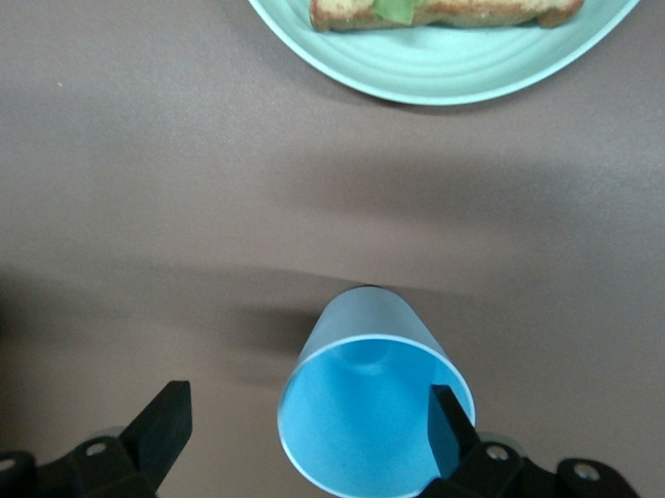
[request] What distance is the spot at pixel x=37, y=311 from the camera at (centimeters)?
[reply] About 24.0 cm from the camera.
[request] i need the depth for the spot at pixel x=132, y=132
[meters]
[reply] That's 0.211 m.
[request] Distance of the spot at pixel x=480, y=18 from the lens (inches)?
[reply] It's roughly 6.9 in from the lens.
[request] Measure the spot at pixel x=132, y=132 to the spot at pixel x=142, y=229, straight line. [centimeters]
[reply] Close to 5.3 cm.
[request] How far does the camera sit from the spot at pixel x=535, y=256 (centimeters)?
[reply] Its depth is about 22.0 cm.
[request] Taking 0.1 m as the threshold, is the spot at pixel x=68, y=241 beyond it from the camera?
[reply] Yes.
